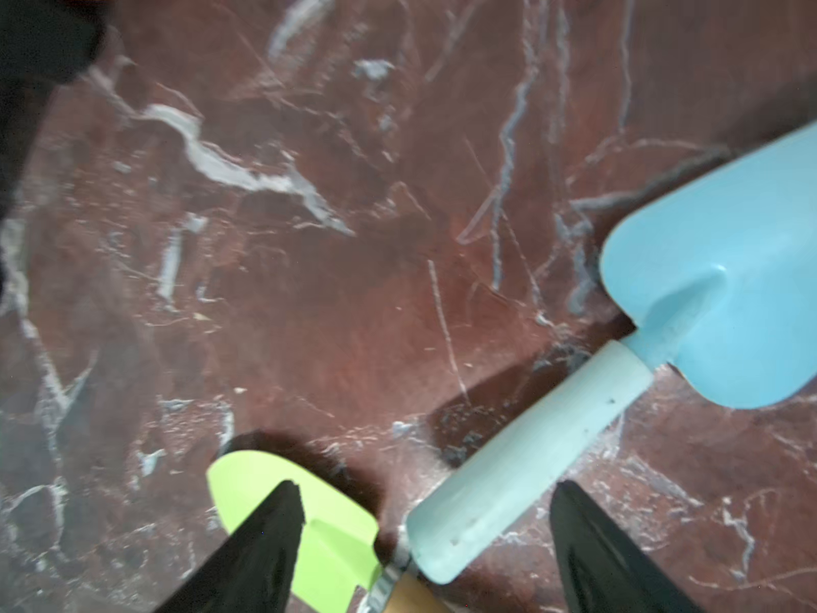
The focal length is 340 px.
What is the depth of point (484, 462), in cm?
12.5
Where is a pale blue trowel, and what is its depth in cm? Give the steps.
Location: (606, 392)
Opposite edges: (617, 227), (712, 400)
Span in the image = √((712 - 617)² + (400 - 227)²) = 197 px
True span ≈ 6.8 cm
Depth = focal length · true span / span in the image = 340 · 6.8 / 197 = 11.7 cm
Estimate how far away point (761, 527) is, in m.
0.130
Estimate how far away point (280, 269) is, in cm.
15.9
